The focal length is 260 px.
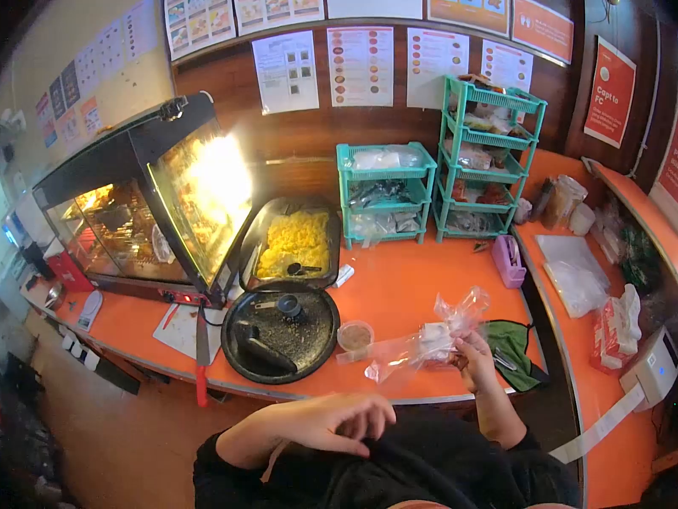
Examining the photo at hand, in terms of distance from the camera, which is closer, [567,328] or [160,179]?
[160,179]

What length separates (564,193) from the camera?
74.7 centimetres

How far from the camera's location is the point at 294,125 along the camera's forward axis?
2.862ft

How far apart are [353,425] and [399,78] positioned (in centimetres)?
93.8

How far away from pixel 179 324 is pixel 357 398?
774 millimetres

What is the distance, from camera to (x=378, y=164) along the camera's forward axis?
2.516ft

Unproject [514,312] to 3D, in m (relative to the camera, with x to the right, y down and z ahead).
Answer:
(0.570, 0.185, 0.698)

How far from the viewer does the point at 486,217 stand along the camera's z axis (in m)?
0.932

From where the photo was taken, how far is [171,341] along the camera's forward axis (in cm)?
71.3

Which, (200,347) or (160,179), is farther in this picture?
(200,347)

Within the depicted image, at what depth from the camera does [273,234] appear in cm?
101.1

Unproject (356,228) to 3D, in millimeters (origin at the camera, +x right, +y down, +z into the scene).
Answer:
(63, -95, 938)

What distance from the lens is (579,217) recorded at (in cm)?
74.0

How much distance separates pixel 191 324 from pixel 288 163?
2.354 ft

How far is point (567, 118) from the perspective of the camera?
627 mm

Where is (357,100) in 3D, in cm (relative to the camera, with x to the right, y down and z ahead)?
(5.7, -53.4, 79.1)

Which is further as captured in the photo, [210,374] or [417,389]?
[210,374]

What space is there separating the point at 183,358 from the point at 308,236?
62.7cm

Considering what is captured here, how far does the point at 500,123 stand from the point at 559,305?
0.601 meters

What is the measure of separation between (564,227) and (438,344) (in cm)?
81.2

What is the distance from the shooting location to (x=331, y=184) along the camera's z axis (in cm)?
108.1
